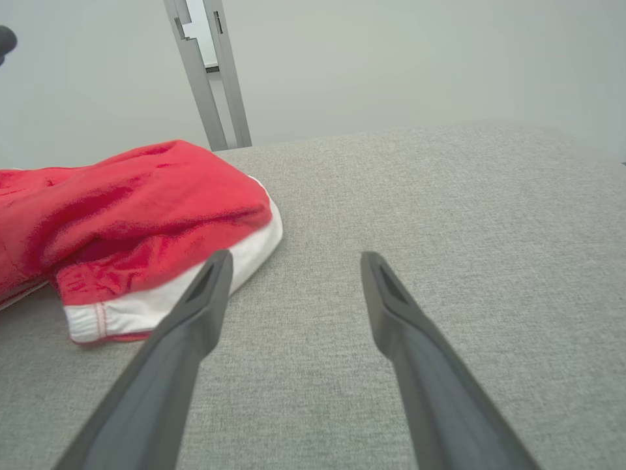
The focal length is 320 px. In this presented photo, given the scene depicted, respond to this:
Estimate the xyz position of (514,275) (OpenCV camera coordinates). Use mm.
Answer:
(124, 25, 208)

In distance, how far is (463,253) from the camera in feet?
0.736

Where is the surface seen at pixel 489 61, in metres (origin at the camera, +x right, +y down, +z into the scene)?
(0.339, -0.334, 0.640)

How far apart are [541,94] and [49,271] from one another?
86.6 centimetres

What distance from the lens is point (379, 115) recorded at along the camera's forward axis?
69.0 centimetres

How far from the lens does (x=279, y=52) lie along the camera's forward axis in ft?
1.966

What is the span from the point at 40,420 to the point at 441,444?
0.665ft

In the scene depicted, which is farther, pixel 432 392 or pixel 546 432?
pixel 546 432

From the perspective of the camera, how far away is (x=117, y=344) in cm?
18.3

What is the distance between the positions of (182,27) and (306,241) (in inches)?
22.07

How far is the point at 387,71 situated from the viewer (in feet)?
2.089

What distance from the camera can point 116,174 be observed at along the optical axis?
179mm

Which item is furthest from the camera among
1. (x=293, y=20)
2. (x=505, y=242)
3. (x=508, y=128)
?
(x=293, y=20)

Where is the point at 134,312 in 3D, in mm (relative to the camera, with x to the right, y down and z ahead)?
(-105, 46, 180)

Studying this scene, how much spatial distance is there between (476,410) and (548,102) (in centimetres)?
84.6

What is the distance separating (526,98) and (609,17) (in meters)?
0.181

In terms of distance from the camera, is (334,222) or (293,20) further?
(293,20)

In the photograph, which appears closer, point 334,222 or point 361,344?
point 361,344

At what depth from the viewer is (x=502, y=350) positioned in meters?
0.172

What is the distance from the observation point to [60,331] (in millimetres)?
192

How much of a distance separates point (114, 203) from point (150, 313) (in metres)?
0.069

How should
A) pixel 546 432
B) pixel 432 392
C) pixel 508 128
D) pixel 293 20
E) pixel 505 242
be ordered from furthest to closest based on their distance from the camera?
1. pixel 293 20
2. pixel 508 128
3. pixel 505 242
4. pixel 546 432
5. pixel 432 392

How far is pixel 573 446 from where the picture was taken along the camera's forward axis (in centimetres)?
13.9
